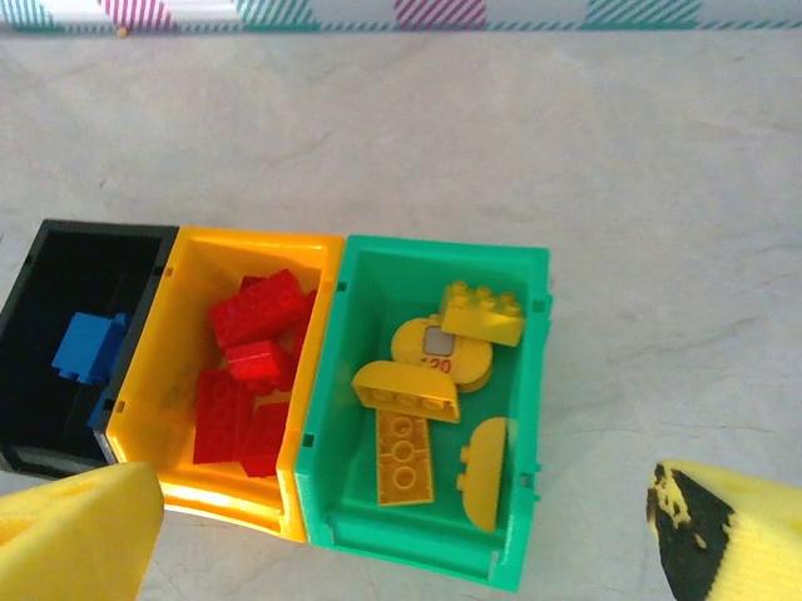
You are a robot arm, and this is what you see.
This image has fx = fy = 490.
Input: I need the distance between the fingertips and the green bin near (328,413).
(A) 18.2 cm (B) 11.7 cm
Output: A
